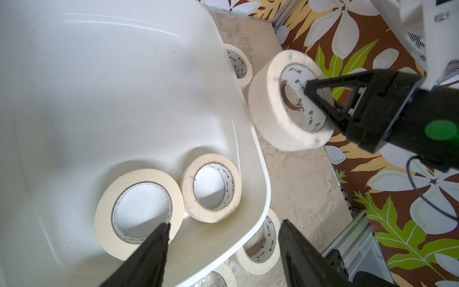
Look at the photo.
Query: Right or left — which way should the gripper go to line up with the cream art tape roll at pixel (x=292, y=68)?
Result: right
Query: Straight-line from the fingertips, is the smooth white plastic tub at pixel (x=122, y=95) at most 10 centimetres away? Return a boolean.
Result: False
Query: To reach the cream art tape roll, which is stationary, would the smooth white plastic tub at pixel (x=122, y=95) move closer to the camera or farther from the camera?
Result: closer
